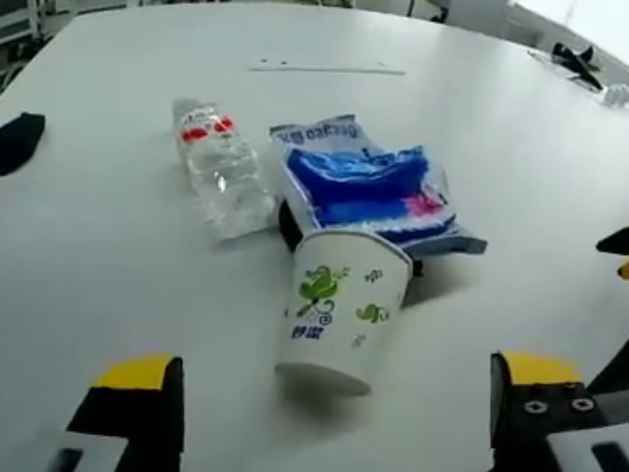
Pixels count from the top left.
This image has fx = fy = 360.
Question: If the blue packet at 366,185 and the paper cup were towed in a line straight toward the camera, would the blue packet at 366,185 be in front?
Options: yes | no
Answer: no

Question: To make 'the blue packet at 366,185 is ___ the camera than the paper cup' true, which would you put in the blank, closer to or farther from?
Options: farther from | closer to
Answer: farther from

Question: If the image is read out row by row starting from the top, is the blue packet at 366,185 reached after the paper cup?
Options: yes | no
Answer: no

